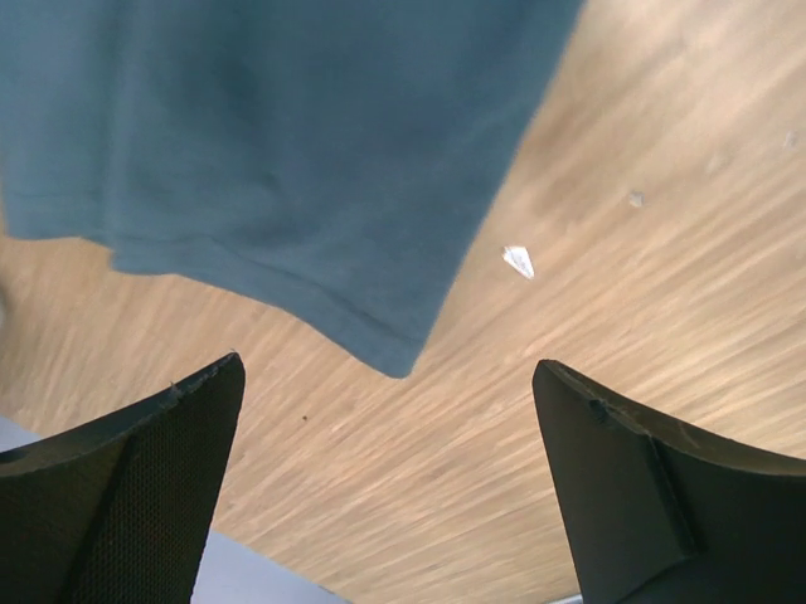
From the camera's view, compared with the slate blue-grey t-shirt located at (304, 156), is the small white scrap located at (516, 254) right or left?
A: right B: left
A
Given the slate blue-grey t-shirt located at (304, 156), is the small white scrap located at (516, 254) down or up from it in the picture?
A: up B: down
B
